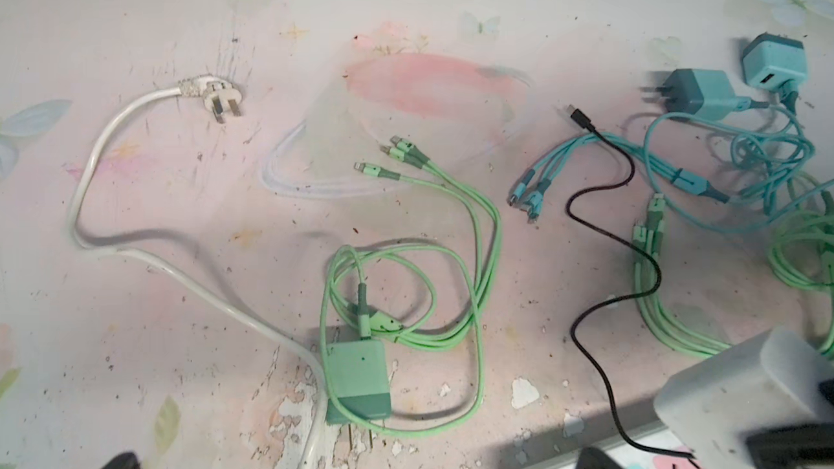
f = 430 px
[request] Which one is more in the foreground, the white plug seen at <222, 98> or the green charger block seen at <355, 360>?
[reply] the green charger block
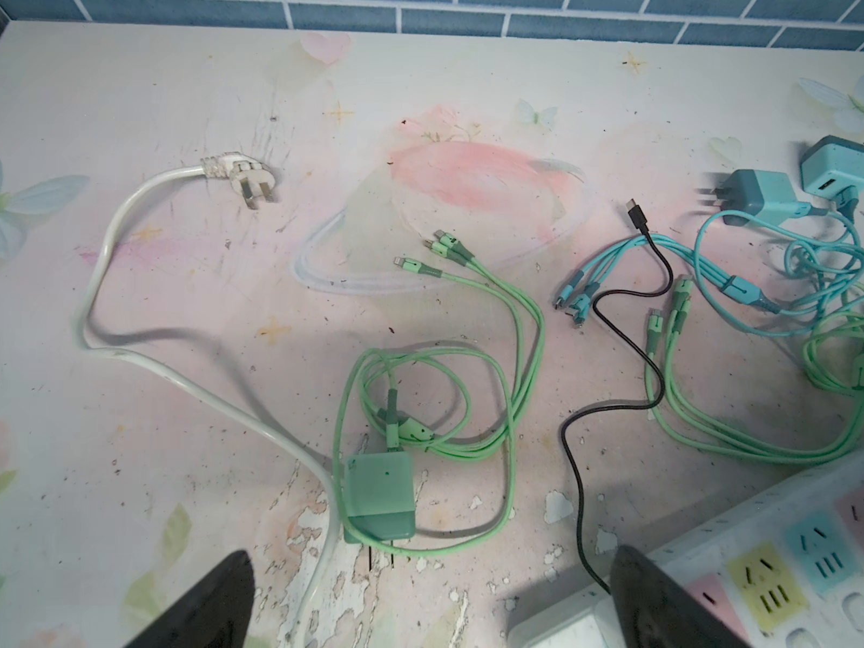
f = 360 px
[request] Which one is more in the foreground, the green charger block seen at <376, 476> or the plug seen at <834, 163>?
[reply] the green charger block
